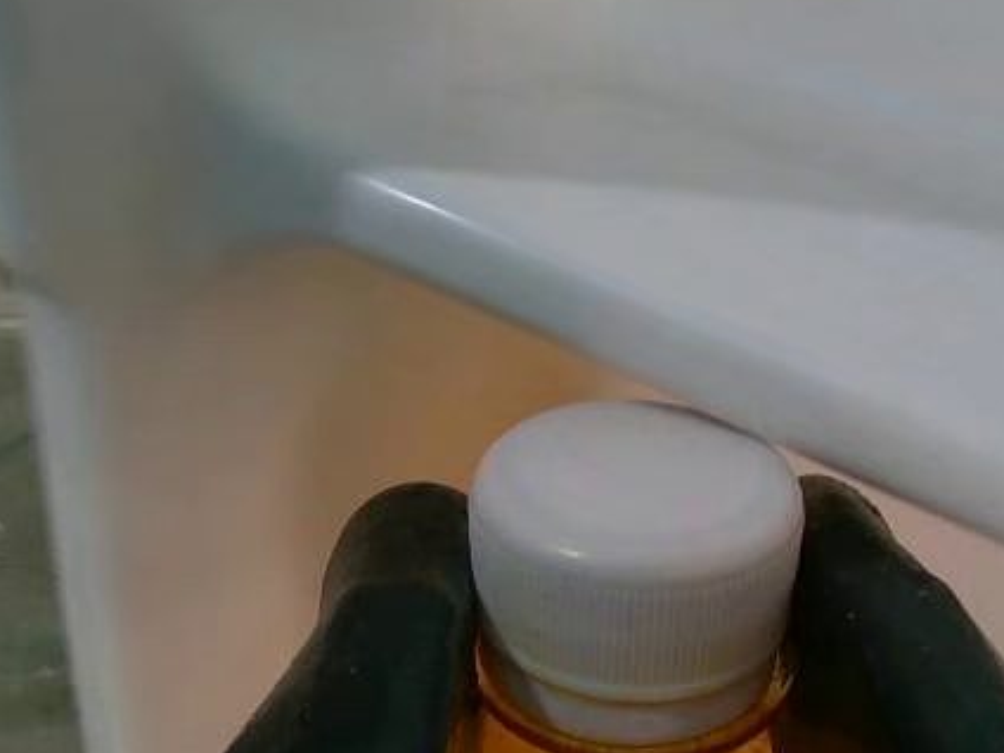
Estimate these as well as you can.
Query: Is the white cap more than 1 centimetre in width? Reply YES or NO.
Result: YES
